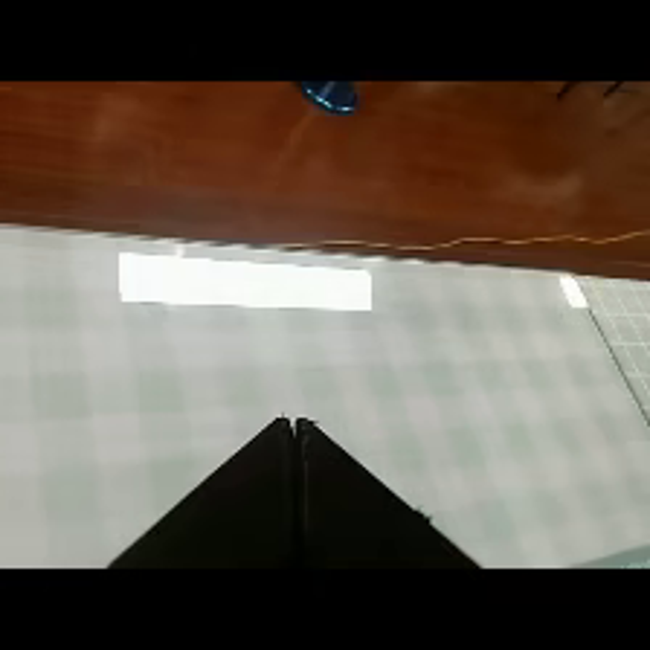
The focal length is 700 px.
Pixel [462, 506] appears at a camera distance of 62.6 cm.
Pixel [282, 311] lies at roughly 62.9 cm from the camera.
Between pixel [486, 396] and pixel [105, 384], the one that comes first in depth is pixel [105, 384].
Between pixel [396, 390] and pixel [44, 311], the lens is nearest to pixel [44, 311].
